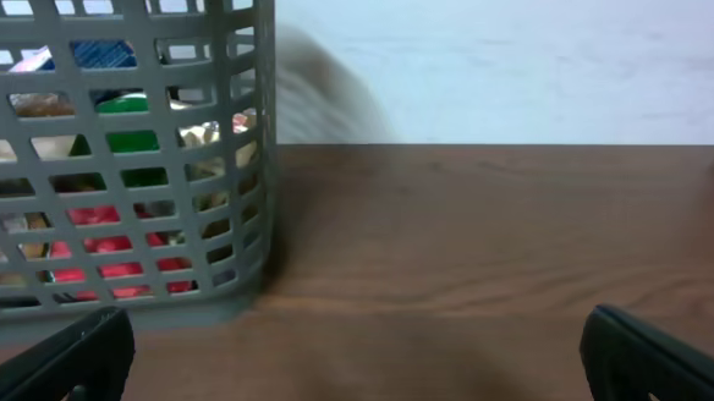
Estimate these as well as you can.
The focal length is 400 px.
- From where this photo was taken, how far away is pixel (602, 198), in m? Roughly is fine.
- 0.48 metres
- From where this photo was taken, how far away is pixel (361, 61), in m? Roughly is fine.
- 0.57 metres
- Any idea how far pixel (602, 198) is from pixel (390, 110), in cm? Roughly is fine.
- 31 centimetres
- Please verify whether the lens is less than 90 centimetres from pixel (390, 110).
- yep
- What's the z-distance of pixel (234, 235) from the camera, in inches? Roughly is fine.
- 11 inches
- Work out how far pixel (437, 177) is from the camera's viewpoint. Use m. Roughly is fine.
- 0.53 metres
